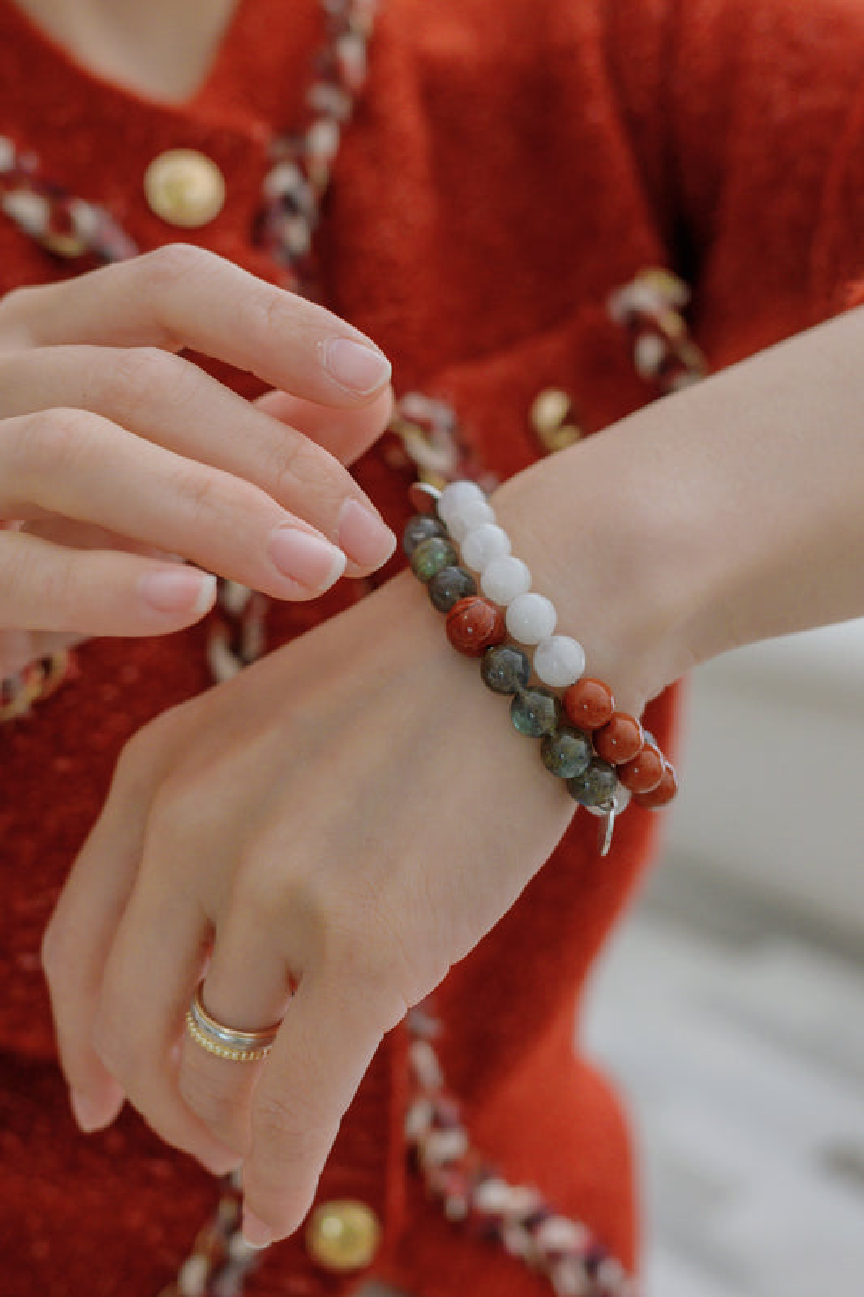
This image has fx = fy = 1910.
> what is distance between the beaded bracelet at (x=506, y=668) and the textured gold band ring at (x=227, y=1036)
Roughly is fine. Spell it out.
Eight centimetres
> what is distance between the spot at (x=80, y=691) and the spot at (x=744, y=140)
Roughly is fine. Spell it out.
Nineteen centimetres
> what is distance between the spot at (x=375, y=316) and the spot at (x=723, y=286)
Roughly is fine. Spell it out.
Eight centimetres
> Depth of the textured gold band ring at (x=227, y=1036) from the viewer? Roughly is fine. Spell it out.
Thirty-three centimetres
